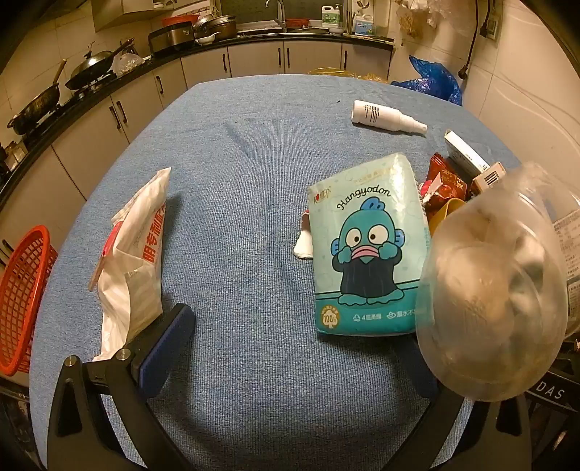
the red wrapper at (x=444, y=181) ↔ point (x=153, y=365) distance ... 171 millimeters
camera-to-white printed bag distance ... 89 millimeters
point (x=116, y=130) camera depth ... 707 millimeters
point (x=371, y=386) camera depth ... 82 millimeters
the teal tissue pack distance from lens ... 76 millimeters
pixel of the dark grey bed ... not in frame
